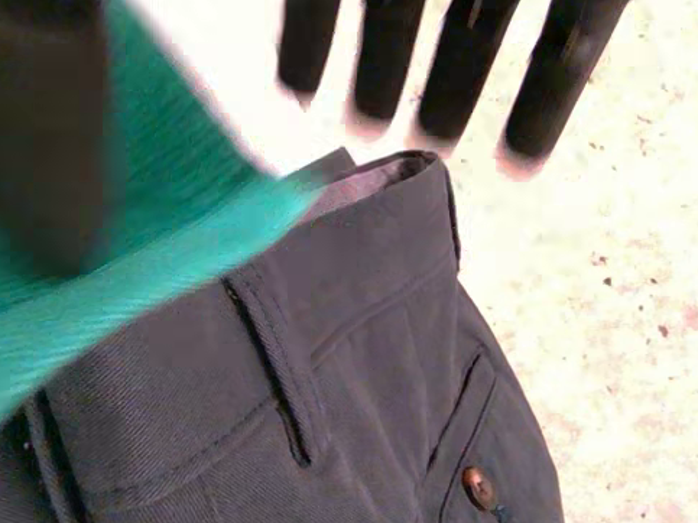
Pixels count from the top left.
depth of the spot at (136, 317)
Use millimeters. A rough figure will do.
106
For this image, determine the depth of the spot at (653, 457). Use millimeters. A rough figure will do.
626
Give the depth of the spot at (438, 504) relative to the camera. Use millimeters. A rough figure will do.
194
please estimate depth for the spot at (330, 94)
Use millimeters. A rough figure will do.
545
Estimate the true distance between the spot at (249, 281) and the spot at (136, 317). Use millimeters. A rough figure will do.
35
